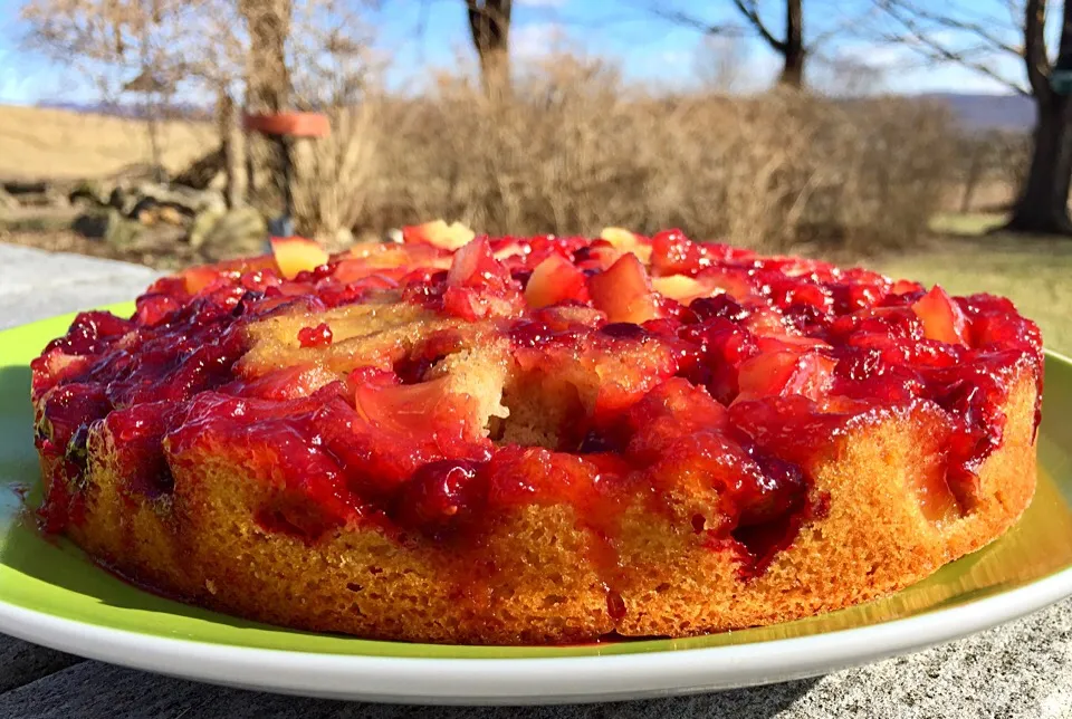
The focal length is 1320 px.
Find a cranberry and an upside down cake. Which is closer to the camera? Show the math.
Cranberry: at (441, 496), depth ≈ 27.1 cm
Upside down cake: at (533, 433), depth ≈ 30.6 cm
Comparison: 27.1 < 30.6
Answer: cranberry
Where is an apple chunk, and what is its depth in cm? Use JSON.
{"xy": [786, 375], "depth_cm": 29.9}
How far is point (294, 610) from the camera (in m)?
0.279
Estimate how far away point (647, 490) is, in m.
0.273
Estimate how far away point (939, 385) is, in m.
0.324
